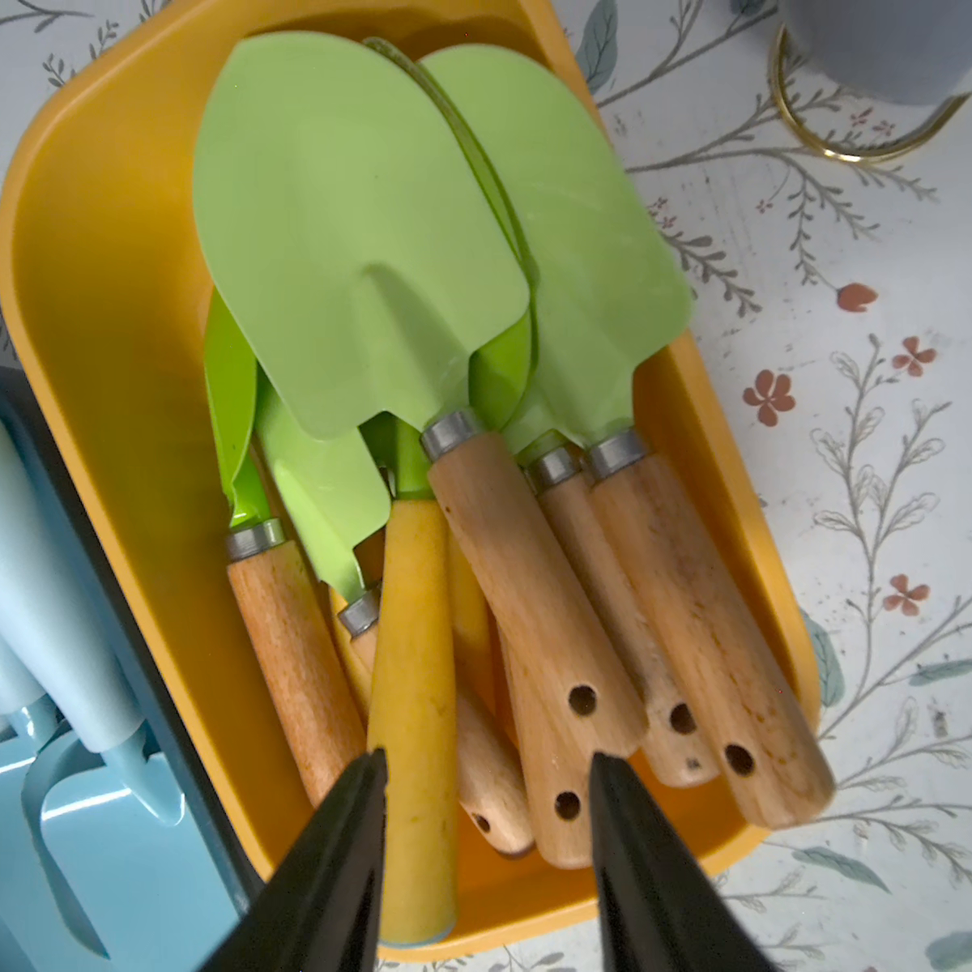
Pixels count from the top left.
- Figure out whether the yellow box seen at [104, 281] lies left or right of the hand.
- left
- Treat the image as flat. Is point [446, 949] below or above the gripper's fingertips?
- In the image, point [446, 949] is below the gripper's fingertips.
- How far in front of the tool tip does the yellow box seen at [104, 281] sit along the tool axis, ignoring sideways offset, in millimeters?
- Around 117 millimeters to go.
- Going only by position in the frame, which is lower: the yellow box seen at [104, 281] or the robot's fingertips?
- In the frame, the robot's fingertips appear lower than the yellow box seen at [104, 281].
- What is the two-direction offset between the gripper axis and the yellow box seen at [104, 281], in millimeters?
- Move 125 millimeters to the left and 62 millimeters up.
